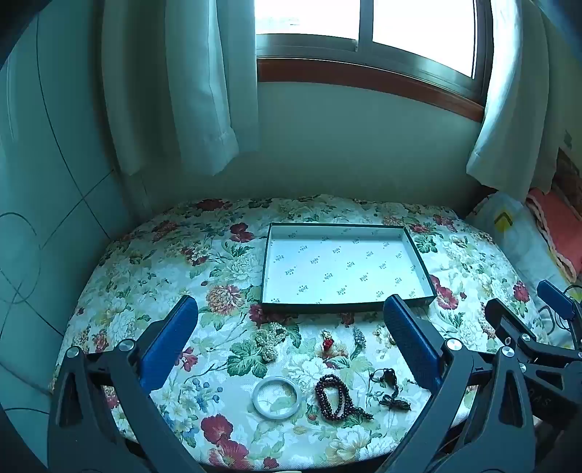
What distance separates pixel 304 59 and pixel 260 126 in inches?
9.25

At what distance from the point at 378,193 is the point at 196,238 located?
598 millimetres

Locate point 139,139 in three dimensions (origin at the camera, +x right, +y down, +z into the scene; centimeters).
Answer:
(-41.5, -26.3, 47.3)

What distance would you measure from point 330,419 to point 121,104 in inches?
30.58

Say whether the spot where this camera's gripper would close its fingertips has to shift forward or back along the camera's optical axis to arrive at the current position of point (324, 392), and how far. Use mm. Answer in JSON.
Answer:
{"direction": "forward", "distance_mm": 128}

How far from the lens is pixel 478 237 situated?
53.0cm

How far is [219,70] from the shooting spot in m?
0.370

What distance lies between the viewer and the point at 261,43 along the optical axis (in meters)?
0.504

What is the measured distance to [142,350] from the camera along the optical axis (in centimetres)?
6.5

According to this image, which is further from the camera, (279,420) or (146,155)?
(146,155)

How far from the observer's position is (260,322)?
35.9cm

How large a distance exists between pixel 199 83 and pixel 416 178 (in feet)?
2.398

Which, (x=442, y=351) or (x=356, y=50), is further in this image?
(x=356, y=50)

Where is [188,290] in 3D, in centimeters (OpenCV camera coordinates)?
(-20.1, 10.9, 40.1)

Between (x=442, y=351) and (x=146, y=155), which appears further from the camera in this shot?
(x=146, y=155)

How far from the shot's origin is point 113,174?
1.844 feet

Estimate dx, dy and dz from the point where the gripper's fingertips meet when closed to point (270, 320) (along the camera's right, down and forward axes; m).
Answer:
(-0.034, 0.111, 0.232)

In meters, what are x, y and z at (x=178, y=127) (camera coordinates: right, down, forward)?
(-0.236, -0.226, 0.390)

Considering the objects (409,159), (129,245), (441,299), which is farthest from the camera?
(409,159)

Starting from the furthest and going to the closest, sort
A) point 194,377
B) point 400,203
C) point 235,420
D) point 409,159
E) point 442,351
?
point 400,203 → point 409,159 → point 194,377 → point 235,420 → point 442,351

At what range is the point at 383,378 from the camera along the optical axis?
275mm

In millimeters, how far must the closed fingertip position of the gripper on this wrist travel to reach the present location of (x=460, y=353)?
98

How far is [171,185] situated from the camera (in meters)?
0.687

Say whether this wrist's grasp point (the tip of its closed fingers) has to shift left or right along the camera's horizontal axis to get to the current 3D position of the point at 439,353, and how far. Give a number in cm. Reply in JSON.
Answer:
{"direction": "right", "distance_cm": 5.6}

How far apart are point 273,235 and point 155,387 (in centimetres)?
46.2

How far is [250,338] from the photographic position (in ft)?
1.100

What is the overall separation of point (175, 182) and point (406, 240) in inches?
28.49
